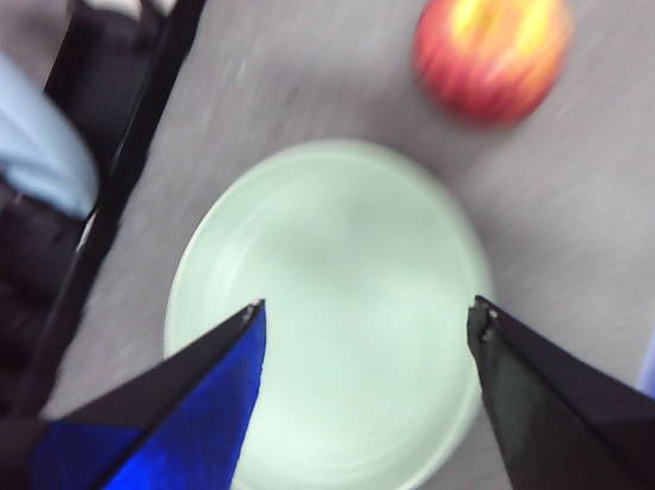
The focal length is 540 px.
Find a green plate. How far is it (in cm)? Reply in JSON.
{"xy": [362, 256], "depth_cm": 32.1}
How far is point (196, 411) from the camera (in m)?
0.091
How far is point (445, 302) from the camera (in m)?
0.293
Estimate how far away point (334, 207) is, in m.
0.334
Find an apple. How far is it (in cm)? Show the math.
Location: (493, 32)
Opposite edges: (420, 14), (563, 57)
Size in the image = √((563 − 420)² + (57 − 14)²) = 149 px
Real size ≈ 7.0 cm
Distance = focal length × real size / size in the image = 540 × 7.0 / 149 = 25.4 cm
